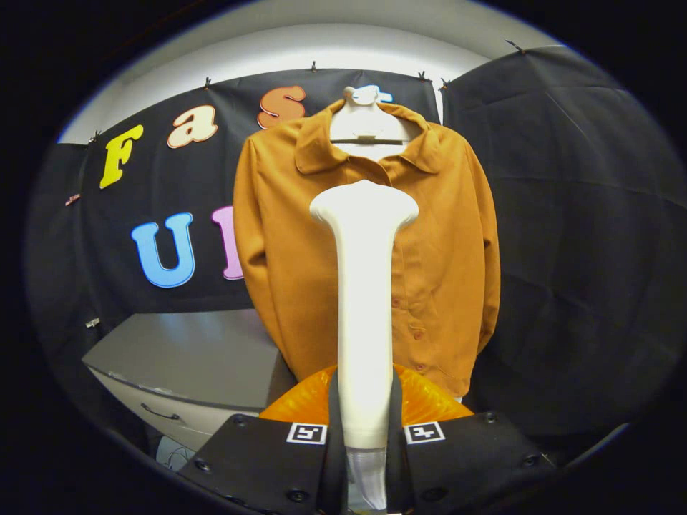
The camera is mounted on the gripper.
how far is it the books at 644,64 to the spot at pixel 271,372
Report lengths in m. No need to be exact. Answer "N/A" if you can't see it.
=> N/A
Find a white garment steamer and give the pixel. Answer "N/A" if you can't see it.
=> 363,286
Which one's nearer, the spot at pixel 210,404 or the spot at pixel 312,119?
=> The spot at pixel 210,404
